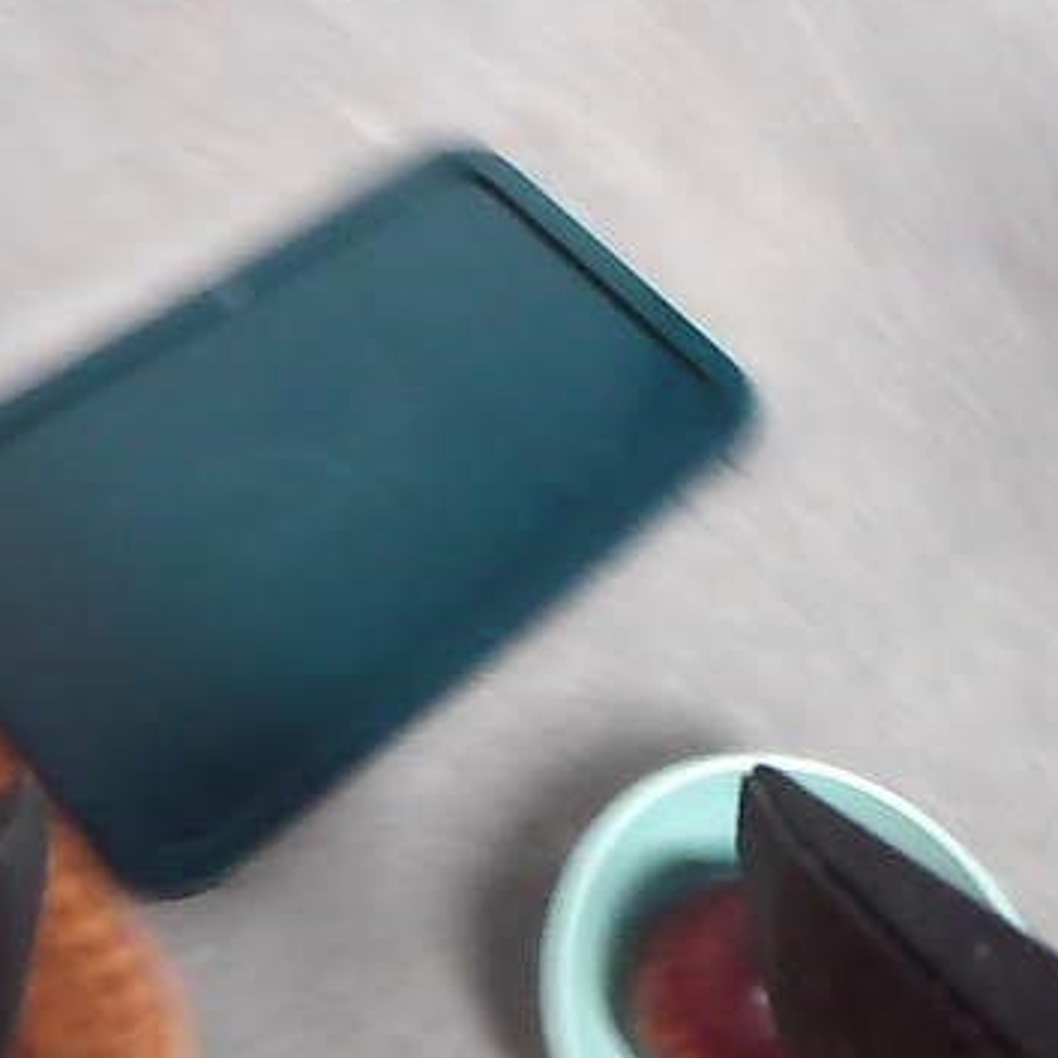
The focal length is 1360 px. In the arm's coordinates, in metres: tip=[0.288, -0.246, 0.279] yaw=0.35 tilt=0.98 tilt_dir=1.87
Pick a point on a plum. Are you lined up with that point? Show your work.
Plum: pixel (711, 999)
Where the gripper would land if it went straight down: below the image
Gap right in the image ≈ 0.086 m
Gap up in the image ≈ 0.038 m
Image right, in the arm's axes = (cos(yaw), sin(yaw)) = (cos(0.35), sin(0.35)) = (0.939, 0.343)
Image up, in the arm's axes = (-sin(yaw), cos(yaw)) = (-0.343, 0.939)
Move = gap right · image right + gap up · image up = 0.086 · (0.939, 0.343) + 0.038 · (-0.343, 0.939) = (0.068, 0.065) m
Target = tip + move = (0.288, -0.246) + (0.068, 0.065) = (0.356, -0.181) m
Distance to move = √(0.068² + 0.065²) = 0.094 m
Lined up (within 0.02 m)? 0.094 ≥ 0.02, so no
